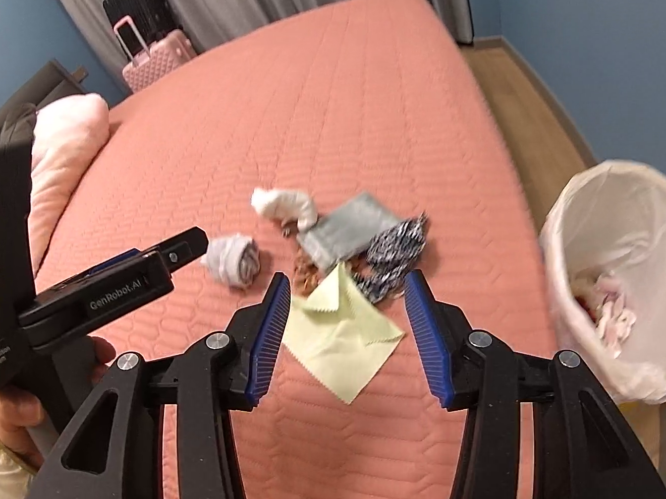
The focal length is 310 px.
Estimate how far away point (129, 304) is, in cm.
11.3
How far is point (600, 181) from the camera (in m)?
0.25
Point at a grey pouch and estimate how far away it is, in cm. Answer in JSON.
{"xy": [343, 234], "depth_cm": 30.8}
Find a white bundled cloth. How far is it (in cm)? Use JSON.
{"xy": [276, 204], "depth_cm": 30.4}
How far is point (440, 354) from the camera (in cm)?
7.4
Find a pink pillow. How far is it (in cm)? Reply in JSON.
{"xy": [86, 125], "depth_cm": 86.8}
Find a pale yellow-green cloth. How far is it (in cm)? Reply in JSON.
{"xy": [338, 334], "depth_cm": 25.1}
